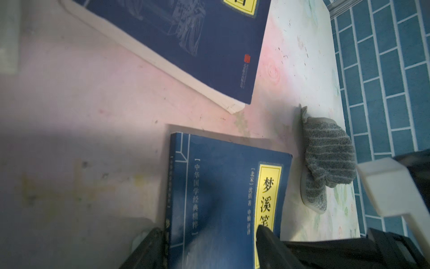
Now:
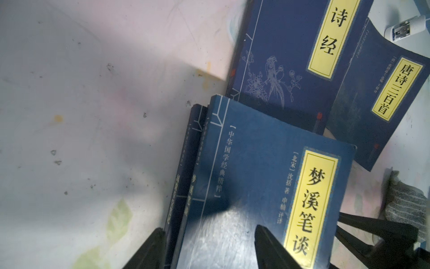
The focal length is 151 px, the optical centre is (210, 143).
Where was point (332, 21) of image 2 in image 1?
out of view
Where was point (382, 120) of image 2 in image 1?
[248, 13]
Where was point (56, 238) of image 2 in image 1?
out of view
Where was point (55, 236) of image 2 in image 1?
out of view
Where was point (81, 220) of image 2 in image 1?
out of view
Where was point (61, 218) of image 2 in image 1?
out of view
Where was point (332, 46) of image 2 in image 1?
out of view
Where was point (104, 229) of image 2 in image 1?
out of view
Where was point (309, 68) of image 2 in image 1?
out of view
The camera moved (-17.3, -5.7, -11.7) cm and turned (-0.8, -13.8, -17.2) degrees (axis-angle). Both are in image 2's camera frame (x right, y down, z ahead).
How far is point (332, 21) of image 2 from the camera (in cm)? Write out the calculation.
Match in image 1: out of view, so can't triangulate
Estimated depth ≈ 16.5 cm
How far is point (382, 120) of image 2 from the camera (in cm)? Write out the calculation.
Match in image 1: (248, 13)
Lens distortion: small, but non-square pixels can throw off triangulation
Estimated depth ≈ 23.4 cm
